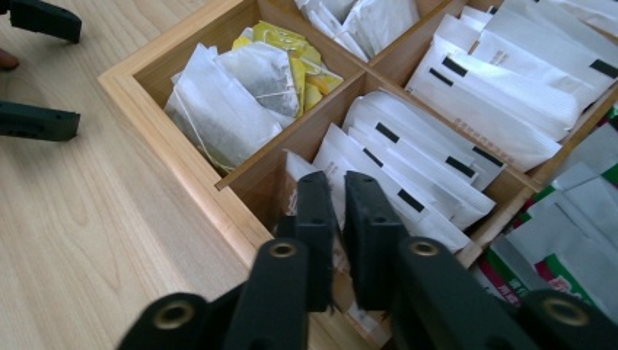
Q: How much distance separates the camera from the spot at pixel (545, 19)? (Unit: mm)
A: 120
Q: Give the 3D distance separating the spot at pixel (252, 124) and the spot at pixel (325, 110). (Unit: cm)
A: 3.0
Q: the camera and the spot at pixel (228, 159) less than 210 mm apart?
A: Yes
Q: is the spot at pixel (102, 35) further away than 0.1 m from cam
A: Yes
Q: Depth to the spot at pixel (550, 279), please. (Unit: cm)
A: 8.2
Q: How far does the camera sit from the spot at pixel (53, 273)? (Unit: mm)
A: 177
